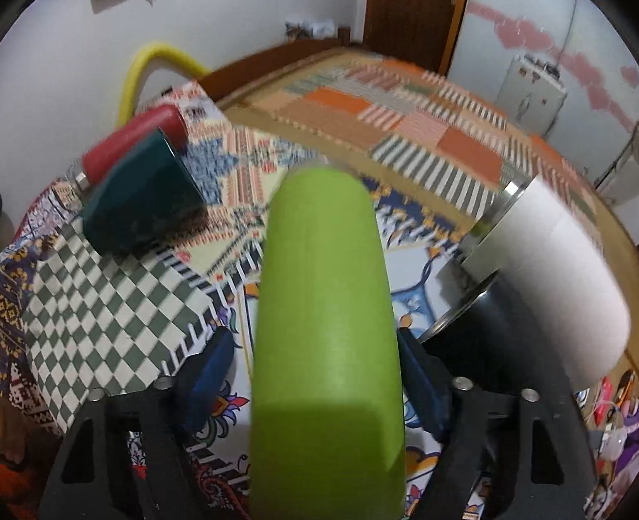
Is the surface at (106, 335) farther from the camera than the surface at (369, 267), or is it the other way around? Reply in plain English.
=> Between the surface at (106, 335) and the surface at (369, 267), the object deeper in the scene is the surface at (106, 335).
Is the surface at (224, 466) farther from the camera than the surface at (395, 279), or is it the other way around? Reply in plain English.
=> Between the surface at (224, 466) and the surface at (395, 279), the object deeper in the scene is the surface at (395, 279).
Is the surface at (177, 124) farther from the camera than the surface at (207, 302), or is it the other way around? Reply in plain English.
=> Between the surface at (177, 124) and the surface at (207, 302), the object deeper in the scene is the surface at (177, 124).
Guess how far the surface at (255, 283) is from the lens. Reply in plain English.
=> The surface at (255, 283) lies at roughly 15.7 centimeters from the camera.
